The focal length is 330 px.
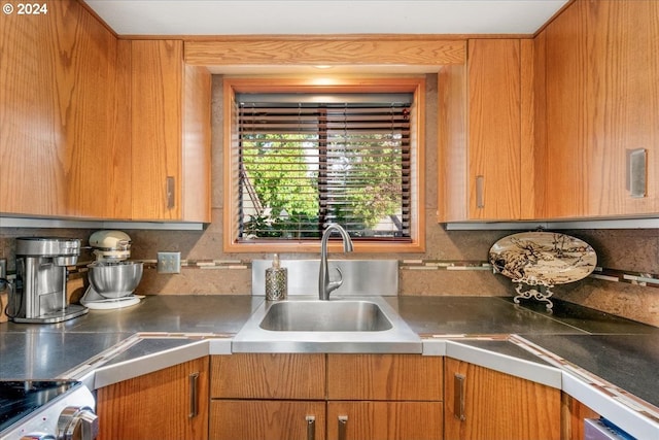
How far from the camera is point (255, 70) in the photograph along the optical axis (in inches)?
65.6

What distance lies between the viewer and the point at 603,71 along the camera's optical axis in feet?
3.40

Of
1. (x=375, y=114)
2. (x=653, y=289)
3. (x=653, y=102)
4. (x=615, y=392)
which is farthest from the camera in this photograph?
(x=375, y=114)

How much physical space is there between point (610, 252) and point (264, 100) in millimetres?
1739

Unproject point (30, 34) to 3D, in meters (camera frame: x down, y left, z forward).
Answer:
(-0.56, 0.91, 1.00)

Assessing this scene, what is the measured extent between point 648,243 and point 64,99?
6.97 feet

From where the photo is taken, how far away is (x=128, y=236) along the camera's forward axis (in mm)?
1561

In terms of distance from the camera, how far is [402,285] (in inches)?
66.9

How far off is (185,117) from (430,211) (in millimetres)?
1245

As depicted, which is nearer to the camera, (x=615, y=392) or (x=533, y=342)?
(x=615, y=392)

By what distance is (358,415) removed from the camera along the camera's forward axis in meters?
1.02

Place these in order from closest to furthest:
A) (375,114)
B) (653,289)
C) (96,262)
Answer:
(653,289), (96,262), (375,114)

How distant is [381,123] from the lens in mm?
1818

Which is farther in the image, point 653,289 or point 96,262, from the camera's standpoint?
point 96,262

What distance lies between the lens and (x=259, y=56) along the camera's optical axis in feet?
4.75

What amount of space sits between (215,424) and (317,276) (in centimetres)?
79

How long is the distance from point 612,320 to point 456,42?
1.27 metres

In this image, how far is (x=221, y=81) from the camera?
171cm

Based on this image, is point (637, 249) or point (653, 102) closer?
point (653, 102)

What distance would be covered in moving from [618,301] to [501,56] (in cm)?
110

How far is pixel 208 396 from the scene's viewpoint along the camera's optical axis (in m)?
1.02

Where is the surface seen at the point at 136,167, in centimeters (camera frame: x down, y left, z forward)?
(-22, 82, 141)

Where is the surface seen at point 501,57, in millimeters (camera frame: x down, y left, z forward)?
(-686, -727, 1397)
